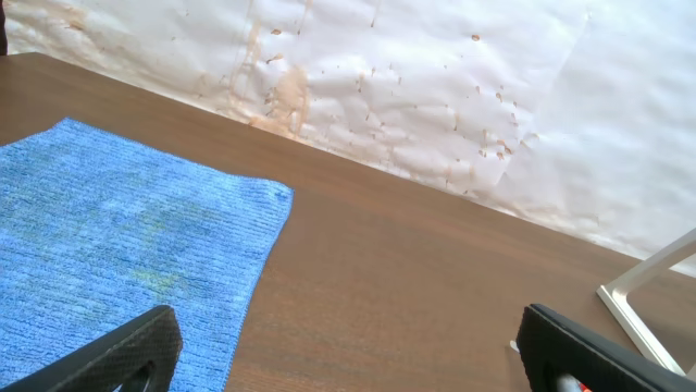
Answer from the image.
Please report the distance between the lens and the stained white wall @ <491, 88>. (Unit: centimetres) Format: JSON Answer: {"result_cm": 55.3}
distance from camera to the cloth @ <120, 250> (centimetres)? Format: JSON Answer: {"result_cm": 29.7}
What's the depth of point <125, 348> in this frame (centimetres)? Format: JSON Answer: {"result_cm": 7.8}
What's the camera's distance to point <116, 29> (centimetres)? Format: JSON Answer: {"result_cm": 56.0}
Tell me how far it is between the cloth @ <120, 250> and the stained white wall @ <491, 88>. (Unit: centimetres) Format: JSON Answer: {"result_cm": 54.1}
